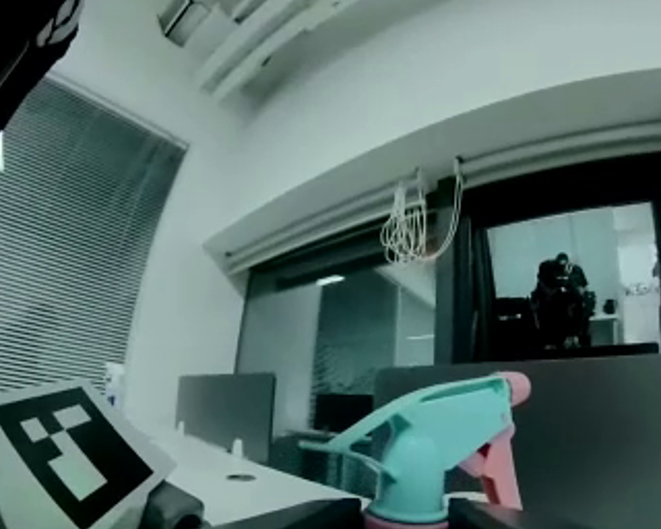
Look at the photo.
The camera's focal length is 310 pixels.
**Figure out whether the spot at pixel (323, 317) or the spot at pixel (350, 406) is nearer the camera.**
The spot at pixel (350, 406), by the look of it.

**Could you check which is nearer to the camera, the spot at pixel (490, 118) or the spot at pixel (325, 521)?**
Going with the spot at pixel (325, 521).

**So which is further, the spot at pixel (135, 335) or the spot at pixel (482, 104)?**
Probably the spot at pixel (135, 335).

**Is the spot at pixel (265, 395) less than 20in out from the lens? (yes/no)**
no

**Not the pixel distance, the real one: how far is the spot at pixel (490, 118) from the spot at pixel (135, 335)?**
Best guess: 69.5in.

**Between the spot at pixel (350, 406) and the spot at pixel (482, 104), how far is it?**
They're about 52.1in apart.

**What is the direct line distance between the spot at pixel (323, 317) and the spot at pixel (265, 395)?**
Just about 37.3in.

